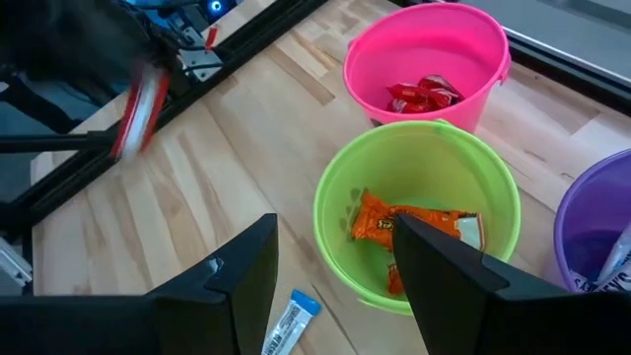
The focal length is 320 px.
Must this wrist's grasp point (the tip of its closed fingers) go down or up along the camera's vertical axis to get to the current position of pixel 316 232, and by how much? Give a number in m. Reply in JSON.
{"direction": "down", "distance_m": 0.024}

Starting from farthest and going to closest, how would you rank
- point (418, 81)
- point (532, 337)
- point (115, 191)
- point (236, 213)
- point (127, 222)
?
point (115, 191)
point (127, 222)
point (236, 213)
point (418, 81)
point (532, 337)

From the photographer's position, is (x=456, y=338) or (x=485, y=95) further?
(x=485, y=95)

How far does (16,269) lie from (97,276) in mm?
161

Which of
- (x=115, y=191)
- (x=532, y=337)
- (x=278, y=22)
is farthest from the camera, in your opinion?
(x=278, y=22)

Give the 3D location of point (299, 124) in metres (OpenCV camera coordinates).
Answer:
(-0.020, -0.074, 0.465)

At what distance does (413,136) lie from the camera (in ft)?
0.91

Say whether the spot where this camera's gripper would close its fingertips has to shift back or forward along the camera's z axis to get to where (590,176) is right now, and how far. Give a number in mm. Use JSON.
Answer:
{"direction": "forward", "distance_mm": 94}

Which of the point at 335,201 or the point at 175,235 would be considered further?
the point at 175,235

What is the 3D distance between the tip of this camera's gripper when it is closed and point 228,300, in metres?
0.06

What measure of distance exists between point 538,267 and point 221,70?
53.4cm

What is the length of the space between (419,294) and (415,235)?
0.02 metres

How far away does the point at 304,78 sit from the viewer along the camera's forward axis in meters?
0.51

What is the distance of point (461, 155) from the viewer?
0.26 meters

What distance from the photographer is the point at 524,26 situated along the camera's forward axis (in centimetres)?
146.3

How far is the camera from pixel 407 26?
1.132 feet

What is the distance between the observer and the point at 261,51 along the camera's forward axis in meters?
0.58

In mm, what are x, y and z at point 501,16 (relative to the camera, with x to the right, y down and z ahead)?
(907, -769, 1534)

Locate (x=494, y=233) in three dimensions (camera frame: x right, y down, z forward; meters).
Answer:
(0.140, 0.044, 0.247)

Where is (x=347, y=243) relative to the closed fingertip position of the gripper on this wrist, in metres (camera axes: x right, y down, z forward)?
(0.022, 0.045, 0.194)

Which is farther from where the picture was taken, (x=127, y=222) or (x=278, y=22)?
(x=278, y=22)

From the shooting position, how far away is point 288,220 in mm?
396

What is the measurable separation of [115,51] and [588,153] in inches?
17.50

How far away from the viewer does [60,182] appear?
1.886ft

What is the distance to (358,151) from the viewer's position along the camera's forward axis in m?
0.28

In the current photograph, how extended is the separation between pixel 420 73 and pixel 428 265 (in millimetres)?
350

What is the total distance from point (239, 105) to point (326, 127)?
0.17 metres
